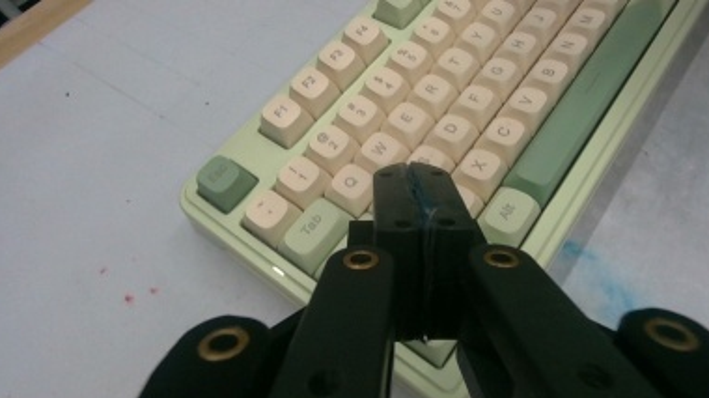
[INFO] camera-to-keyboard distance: 6.9 inches
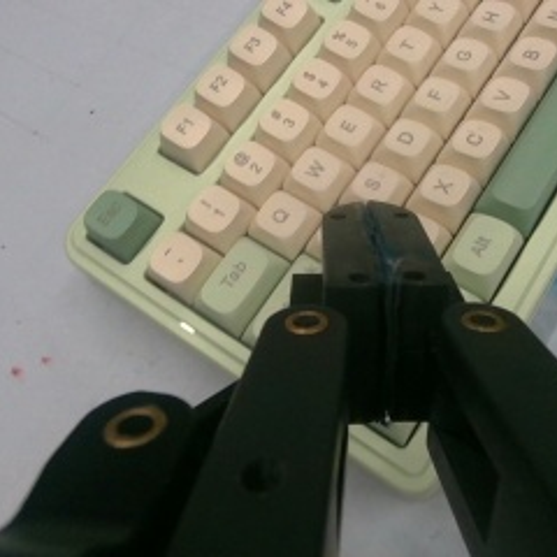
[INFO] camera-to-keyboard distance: 6.4 inches
